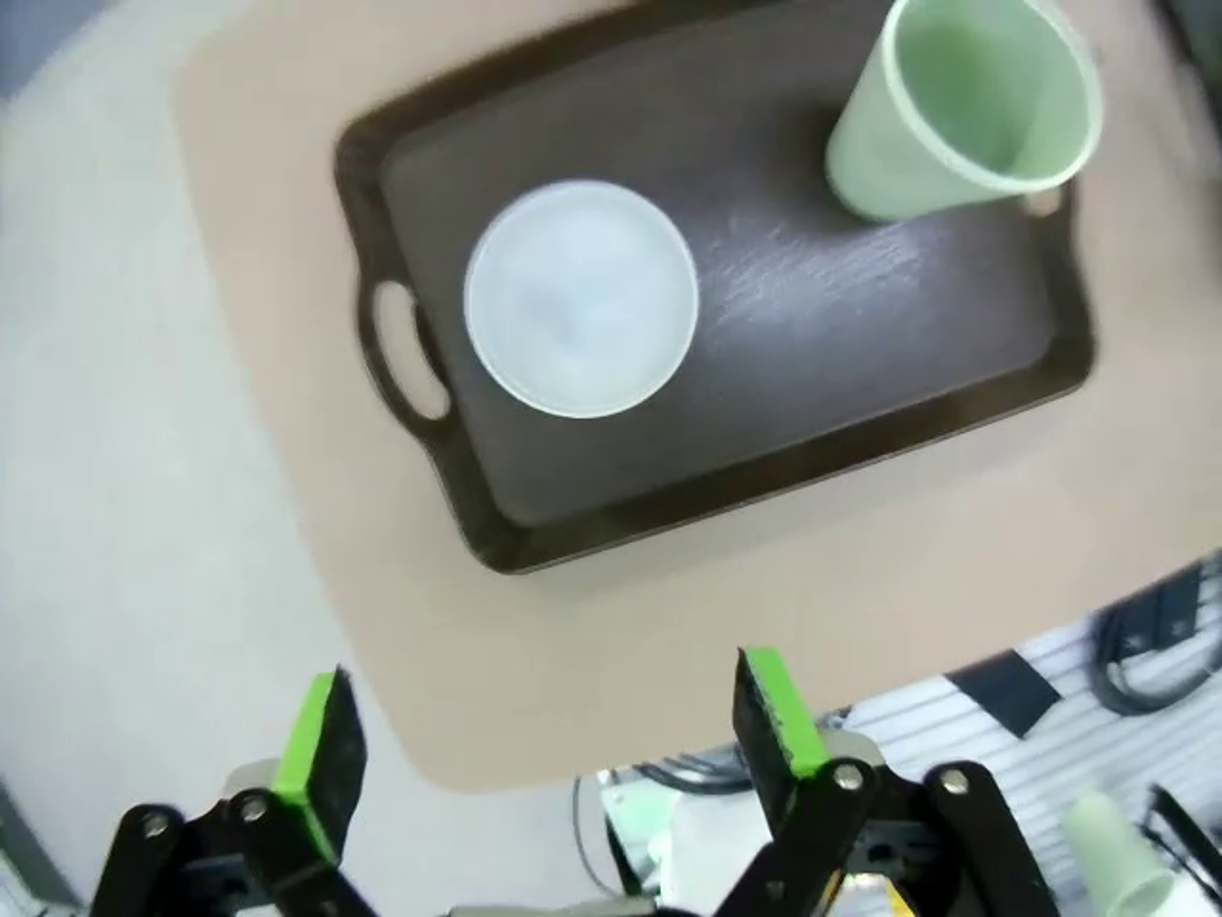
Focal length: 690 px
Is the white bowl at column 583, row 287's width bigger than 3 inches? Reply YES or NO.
YES
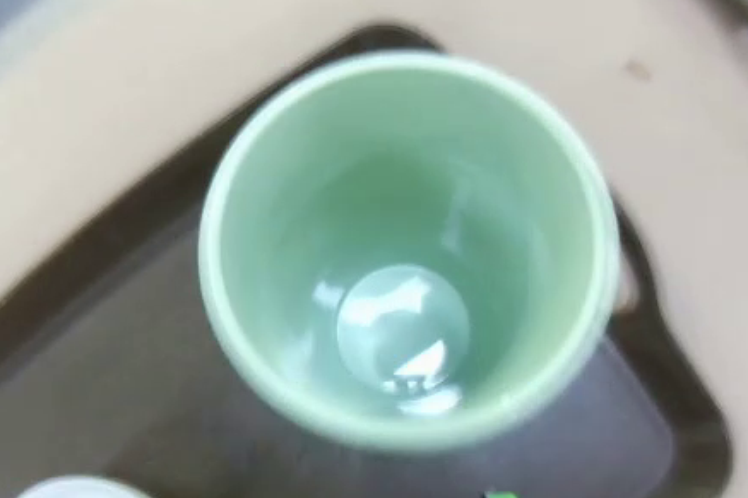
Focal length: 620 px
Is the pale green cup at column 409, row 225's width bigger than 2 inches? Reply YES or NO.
YES
